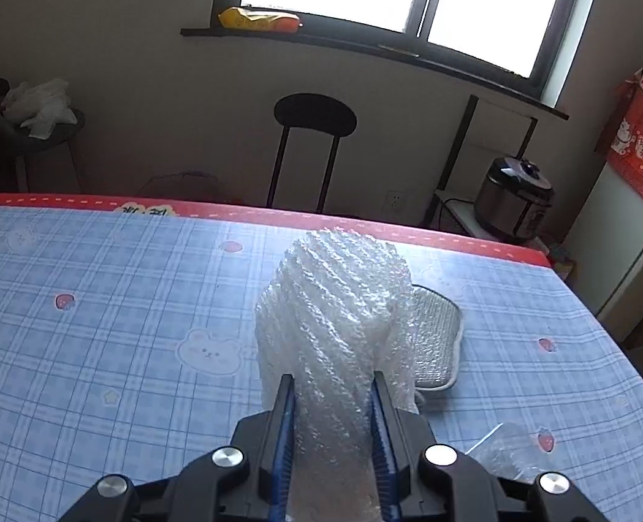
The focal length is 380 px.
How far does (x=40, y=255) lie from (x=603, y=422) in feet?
2.524

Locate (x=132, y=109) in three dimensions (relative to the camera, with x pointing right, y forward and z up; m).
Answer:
(-0.618, 1.062, 0.507)

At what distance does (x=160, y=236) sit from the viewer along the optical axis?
47.6cm

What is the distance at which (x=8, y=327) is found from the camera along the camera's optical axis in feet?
1.017

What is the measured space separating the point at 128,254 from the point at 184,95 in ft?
2.801

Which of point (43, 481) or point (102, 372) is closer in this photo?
point (43, 481)

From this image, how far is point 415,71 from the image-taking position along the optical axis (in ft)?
3.883

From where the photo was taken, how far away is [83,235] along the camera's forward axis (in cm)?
45.0

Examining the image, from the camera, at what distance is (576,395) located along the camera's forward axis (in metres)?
0.381

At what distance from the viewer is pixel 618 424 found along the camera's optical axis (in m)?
0.345

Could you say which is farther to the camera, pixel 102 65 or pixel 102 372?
pixel 102 65

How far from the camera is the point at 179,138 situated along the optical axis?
1.172 metres

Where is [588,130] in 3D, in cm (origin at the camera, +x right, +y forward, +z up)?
(126.4, 140.8, 66.0)

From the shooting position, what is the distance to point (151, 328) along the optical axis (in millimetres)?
360

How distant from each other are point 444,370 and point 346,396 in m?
0.288

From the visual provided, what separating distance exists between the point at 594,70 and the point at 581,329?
147.3cm

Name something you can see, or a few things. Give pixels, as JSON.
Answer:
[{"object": "foam net", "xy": [331, 342]}]

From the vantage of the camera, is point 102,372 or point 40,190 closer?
point 102,372
